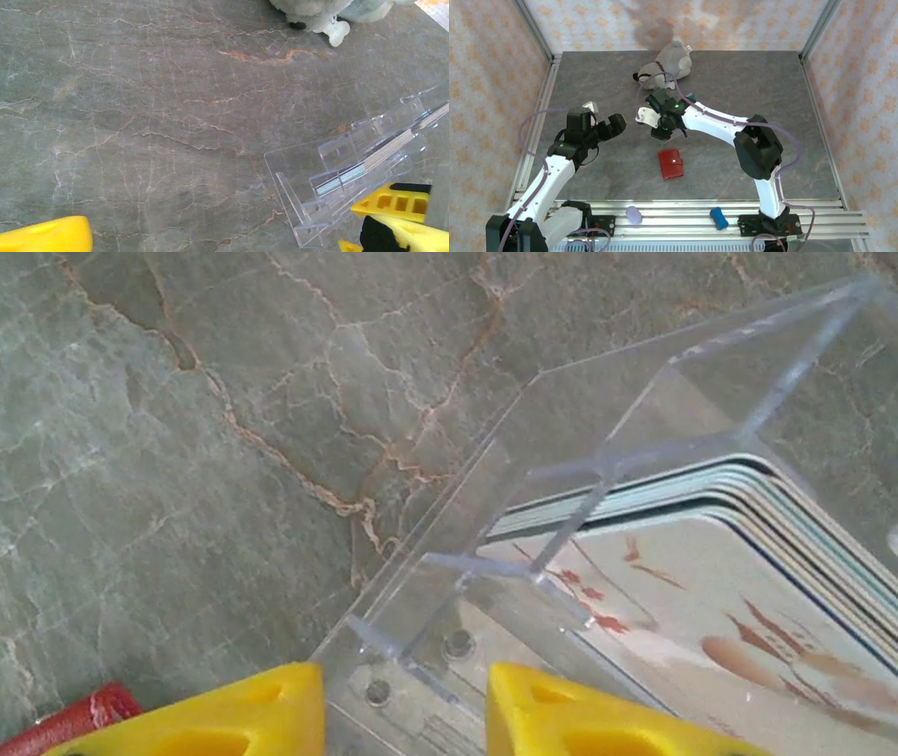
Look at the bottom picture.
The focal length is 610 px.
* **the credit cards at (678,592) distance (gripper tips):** 4 centimeters.
